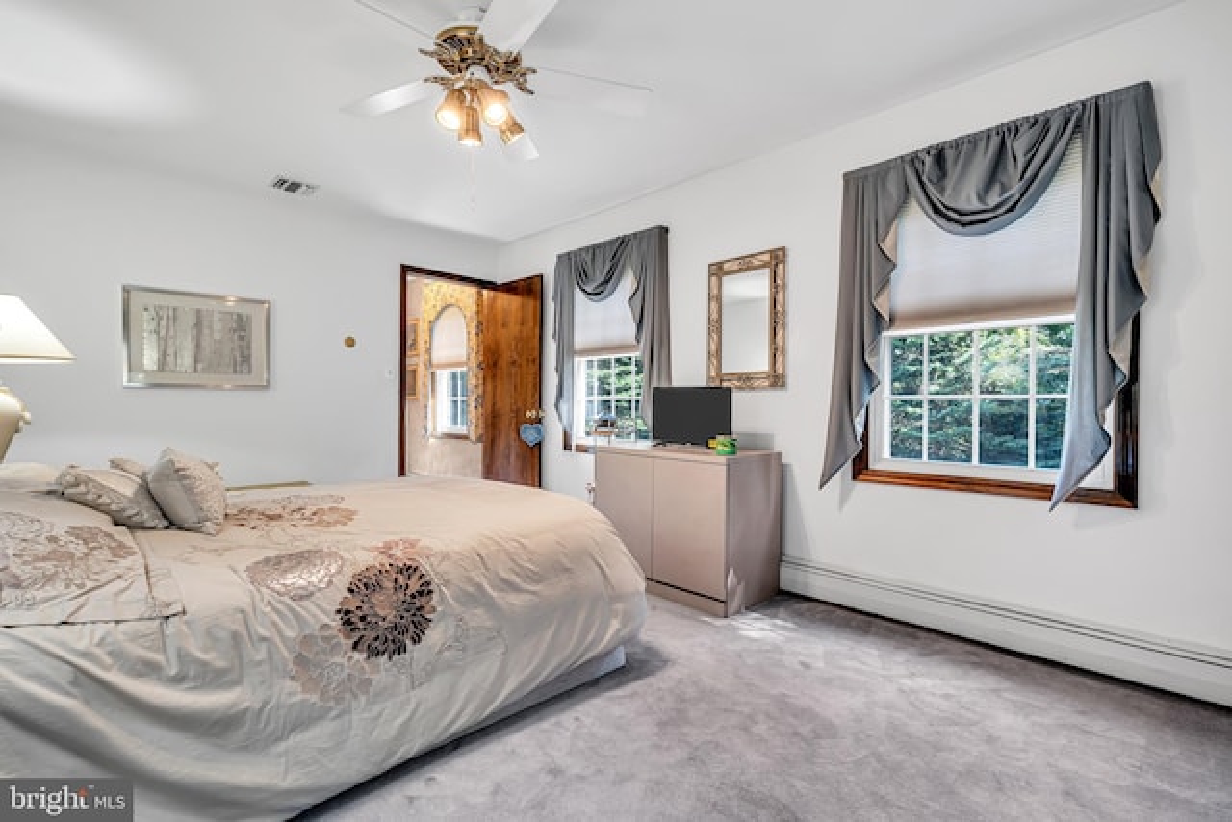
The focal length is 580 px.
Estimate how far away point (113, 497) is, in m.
1.799
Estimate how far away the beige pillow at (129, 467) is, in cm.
215.6
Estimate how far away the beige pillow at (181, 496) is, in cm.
188.2
